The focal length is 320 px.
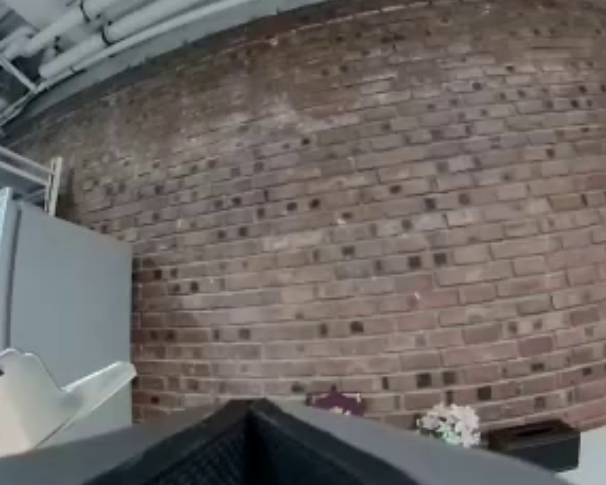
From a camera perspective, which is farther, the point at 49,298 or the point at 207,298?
the point at 207,298

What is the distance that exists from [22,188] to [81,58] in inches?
29.02

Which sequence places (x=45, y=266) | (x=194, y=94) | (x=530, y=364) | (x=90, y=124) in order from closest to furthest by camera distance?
(x=45, y=266), (x=530, y=364), (x=194, y=94), (x=90, y=124)

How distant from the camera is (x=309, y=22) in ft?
4.112

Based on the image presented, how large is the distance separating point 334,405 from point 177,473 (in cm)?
91.0

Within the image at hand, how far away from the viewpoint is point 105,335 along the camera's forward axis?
0.898 metres

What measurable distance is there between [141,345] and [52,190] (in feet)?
2.937

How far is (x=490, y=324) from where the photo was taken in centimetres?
88.7

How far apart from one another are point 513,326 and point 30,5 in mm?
2502

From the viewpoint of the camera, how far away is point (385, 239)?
39.44 inches

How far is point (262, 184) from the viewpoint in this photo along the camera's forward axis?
112.6 cm

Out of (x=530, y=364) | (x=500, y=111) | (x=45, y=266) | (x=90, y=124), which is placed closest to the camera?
(x=45, y=266)

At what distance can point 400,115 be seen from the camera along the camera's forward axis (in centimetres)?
107.5

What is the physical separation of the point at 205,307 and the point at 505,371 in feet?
3.185

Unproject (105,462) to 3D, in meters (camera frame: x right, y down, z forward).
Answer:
(-0.043, 0.051, 0.056)

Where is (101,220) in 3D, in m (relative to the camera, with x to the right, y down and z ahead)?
(-0.896, -0.101, 1.249)

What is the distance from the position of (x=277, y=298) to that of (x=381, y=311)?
32.7 centimetres

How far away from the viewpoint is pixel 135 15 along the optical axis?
3.685 feet

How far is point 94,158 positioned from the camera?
1345 mm

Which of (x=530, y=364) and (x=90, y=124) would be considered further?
(x=90, y=124)

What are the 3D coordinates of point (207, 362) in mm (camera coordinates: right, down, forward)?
(-318, 415, 1021)

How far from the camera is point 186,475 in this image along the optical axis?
0.065 metres
